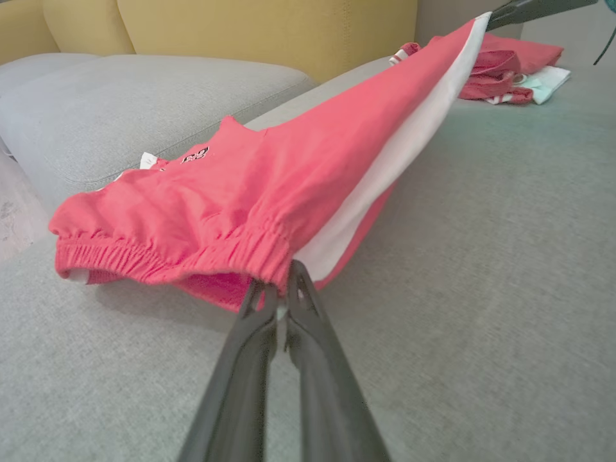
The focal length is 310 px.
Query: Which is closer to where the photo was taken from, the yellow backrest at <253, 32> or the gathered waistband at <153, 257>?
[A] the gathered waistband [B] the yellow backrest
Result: [A] the gathered waistband
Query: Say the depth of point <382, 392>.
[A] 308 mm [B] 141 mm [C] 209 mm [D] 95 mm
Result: [B] 141 mm
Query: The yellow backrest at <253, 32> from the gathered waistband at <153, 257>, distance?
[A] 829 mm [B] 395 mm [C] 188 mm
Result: [A] 829 mm
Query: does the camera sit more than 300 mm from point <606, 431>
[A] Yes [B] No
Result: [B] No
